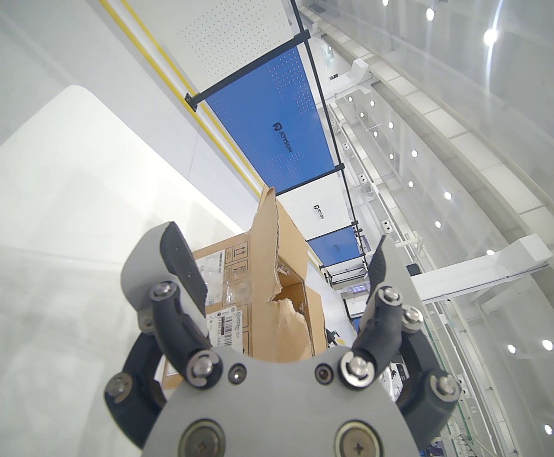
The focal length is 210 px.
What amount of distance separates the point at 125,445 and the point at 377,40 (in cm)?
1181.4

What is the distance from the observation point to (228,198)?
2026 mm

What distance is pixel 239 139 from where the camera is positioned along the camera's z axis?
2.27 meters

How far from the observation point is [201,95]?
1855 mm

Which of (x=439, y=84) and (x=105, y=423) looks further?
(x=439, y=84)

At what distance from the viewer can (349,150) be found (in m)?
8.71

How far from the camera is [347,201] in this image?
3278 mm

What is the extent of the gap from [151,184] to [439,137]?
10044 millimetres

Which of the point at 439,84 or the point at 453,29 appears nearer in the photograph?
the point at 453,29

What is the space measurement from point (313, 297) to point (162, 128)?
153.3cm

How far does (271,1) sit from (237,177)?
1512 millimetres

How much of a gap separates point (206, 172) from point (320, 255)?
3456 millimetres

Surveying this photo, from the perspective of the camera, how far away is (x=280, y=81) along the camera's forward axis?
184.1 centimetres

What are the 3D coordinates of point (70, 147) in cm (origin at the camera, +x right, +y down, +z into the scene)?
(-31.4, -12.1, 28.5)

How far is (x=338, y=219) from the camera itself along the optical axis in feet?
11.91

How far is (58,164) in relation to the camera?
0.864 feet

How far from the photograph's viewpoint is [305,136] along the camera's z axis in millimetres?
2300

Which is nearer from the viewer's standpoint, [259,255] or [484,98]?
[259,255]

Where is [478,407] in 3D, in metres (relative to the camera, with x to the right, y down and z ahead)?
(6.279, 5.737, 5.757)

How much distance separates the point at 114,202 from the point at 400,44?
11.12 meters

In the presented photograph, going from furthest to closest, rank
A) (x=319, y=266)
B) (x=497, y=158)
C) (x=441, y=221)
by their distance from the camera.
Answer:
1. (x=441, y=221)
2. (x=497, y=158)
3. (x=319, y=266)

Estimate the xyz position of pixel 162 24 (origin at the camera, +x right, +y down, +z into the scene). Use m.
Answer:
(-0.907, -1.538, 1.434)

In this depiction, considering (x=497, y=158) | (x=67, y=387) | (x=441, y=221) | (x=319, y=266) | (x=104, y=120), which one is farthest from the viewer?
(x=441, y=221)
